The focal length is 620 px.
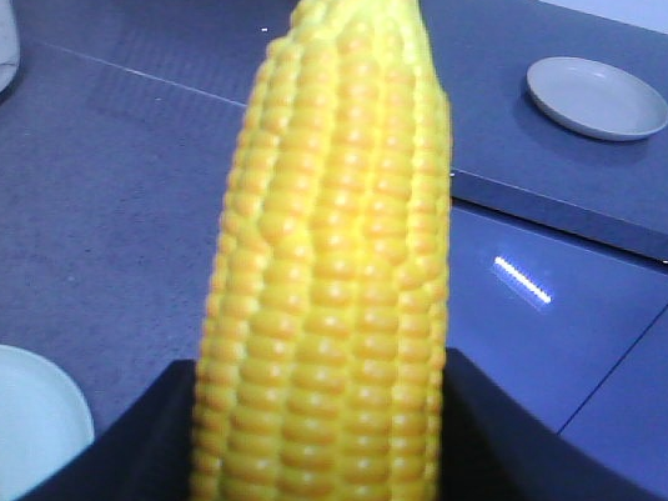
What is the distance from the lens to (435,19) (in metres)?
1.079

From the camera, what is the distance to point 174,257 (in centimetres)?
57.8

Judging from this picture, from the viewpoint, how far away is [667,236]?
758 millimetres

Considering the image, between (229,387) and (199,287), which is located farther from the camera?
(199,287)

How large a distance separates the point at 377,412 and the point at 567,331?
33.49 inches

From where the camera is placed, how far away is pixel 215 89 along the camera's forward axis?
78.5 cm

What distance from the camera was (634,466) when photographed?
3.302 feet

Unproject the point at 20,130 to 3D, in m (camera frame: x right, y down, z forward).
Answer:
(-0.347, -0.133, 0.674)

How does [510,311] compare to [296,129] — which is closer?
[296,129]

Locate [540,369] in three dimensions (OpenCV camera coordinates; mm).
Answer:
(300, 173, 920)

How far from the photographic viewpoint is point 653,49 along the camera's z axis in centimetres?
107.4

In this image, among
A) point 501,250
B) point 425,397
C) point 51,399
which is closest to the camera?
point 425,397

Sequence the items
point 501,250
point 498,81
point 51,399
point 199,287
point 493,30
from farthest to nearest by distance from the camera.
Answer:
1. point 493,30
2. point 498,81
3. point 501,250
4. point 199,287
5. point 51,399

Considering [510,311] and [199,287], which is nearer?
[199,287]

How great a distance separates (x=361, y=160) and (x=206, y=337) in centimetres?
3.9

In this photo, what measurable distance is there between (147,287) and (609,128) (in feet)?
2.125

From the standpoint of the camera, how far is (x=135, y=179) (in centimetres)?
64.8

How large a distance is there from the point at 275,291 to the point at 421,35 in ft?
0.179

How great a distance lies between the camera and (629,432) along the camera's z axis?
0.979 m

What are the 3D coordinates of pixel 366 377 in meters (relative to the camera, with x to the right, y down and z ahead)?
(0.005, 0.019, 0.092)

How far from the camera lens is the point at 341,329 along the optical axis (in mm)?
93

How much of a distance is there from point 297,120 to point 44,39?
853 millimetres

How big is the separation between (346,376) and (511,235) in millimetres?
746
